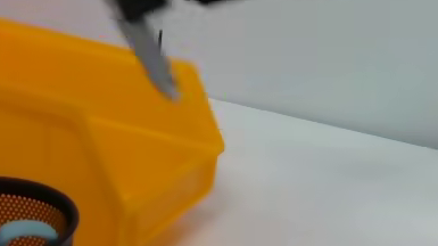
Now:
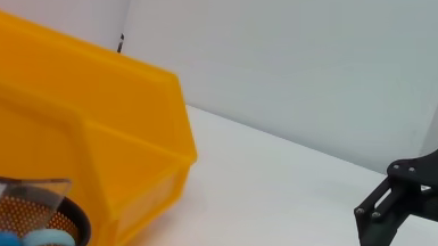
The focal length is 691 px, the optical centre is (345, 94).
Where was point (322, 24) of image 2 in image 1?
[352, 4]
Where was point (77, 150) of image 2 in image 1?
[84, 147]
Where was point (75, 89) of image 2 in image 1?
[95, 92]
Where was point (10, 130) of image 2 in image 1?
[18, 134]
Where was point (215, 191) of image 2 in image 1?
[254, 184]
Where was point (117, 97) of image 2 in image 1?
[136, 95]
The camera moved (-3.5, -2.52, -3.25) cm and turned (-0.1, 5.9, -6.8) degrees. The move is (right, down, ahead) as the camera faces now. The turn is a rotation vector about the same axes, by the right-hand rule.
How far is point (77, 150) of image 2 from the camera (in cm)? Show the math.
Same point in image 1: (84, 147)
Lens distortion: small
Without the rotation = (84, 147) rotated by (0.1, -5.9, 6.8) degrees = (-5, 111)
Disparity in x = -5 - 77 = -82 px
Pixels from centre = -5 - 345 = -350 px
Depth = (focal length × move right - pixels from centre × move ahead) / disparity = (691 × (-3.5) - (-350) × (-3.25)) / (-82) = (-2418.5 - 1137.5) / (-82) = -3556 / (-82) = 43.4 cm
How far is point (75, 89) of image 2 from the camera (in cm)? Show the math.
Same point in image 1: (95, 92)
Lens distortion: small
Without the rotation = (95, 92) rotated by (0.1, -5.9, 6.8) degrees = (13, 55)
Disparity in x = 13 - 75 = -62 px
Pixels from centre = 13 - 345 = -332 px
Depth = (focal length × move right - pixels from centre × move ahead) / disparity = (691 × (-3.5) - (-332) × (-3.25)) / (-62) = (-2418.5 - 1079) / (-62) = -3497.5 / (-62) = 56.4 cm
